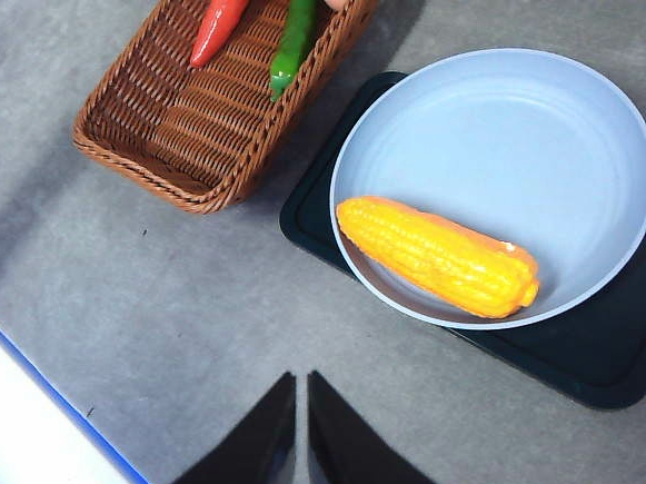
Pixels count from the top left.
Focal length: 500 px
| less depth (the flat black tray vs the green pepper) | The flat black tray. |
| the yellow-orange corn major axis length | 0.133 meters. |
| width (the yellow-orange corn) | 0.046 meters. |
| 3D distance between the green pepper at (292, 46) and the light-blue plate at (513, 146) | 0.191 meters. |
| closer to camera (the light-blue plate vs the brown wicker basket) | The light-blue plate. |
